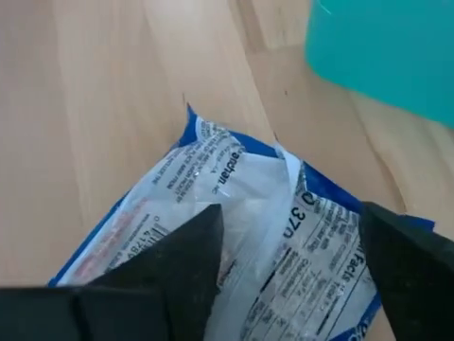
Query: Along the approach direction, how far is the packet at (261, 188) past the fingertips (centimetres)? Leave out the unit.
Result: 0.7
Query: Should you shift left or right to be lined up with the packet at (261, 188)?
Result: left
